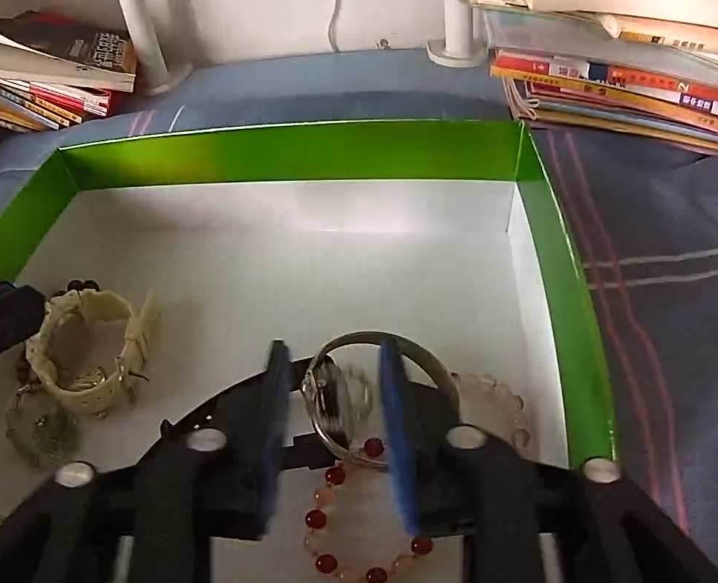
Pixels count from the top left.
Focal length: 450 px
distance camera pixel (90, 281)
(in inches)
9.5 in
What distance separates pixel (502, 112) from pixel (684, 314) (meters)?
0.222 m
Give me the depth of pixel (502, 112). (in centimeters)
33.7 cm
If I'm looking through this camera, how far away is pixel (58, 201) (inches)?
9.2 in
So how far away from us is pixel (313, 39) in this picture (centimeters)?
47.1 cm
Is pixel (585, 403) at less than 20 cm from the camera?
yes
